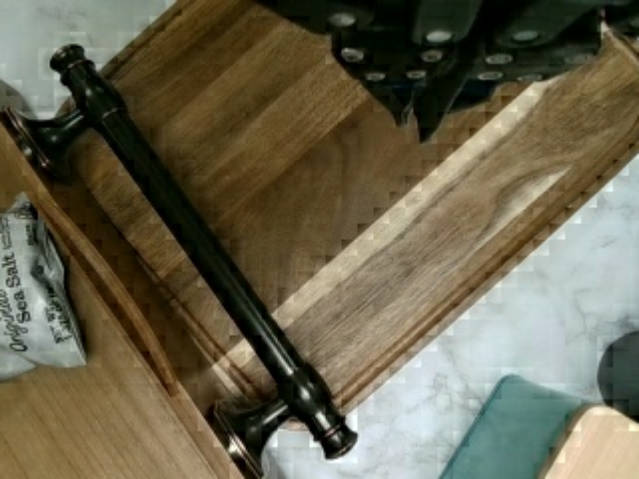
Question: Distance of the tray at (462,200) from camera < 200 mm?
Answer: No

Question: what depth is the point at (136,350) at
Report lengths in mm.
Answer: 346 mm

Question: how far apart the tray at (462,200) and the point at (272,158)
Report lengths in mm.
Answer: 142 mm

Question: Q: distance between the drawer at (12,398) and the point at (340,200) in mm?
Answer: 268 mm

